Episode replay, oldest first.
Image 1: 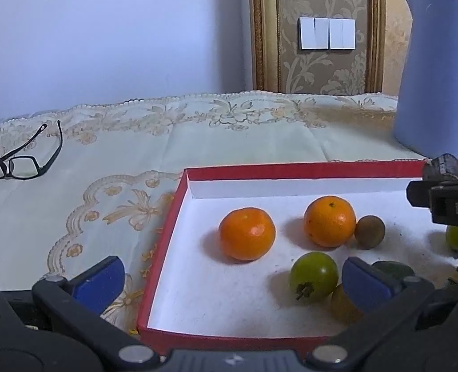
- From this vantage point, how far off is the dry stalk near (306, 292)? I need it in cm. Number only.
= 20.1
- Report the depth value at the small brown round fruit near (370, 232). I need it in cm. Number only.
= 24.8
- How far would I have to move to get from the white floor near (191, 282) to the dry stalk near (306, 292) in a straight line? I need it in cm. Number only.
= 8.7
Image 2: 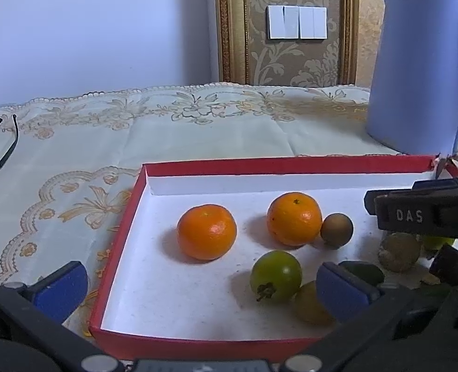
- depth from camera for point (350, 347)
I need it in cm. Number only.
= 6.4
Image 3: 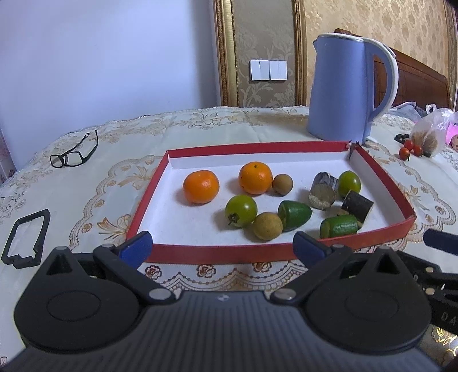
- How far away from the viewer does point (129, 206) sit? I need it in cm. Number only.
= 26.8
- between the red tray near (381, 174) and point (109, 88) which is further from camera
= point (109, 88)
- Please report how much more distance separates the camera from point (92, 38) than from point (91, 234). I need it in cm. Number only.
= 41.1
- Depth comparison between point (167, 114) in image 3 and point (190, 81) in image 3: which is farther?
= point (190, 81) in image 3
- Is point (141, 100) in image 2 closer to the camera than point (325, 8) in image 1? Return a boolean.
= true
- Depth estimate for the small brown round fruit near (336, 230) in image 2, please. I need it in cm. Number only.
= 25.8
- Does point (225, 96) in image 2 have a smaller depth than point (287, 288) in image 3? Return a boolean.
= false
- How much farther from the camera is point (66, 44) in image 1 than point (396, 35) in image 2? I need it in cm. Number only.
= 41.6
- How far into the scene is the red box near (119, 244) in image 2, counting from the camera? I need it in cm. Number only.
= 23.5
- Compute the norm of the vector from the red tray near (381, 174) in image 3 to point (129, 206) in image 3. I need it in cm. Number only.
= 35.5
